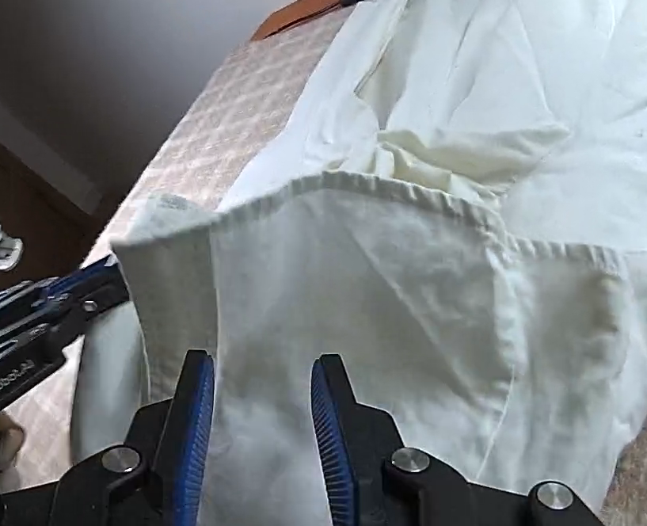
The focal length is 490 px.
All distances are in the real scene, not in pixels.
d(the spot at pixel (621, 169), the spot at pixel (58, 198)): 168.4 centimetres
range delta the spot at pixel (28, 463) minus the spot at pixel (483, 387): 14.7 centimetres
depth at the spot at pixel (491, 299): 13.1 centimetres
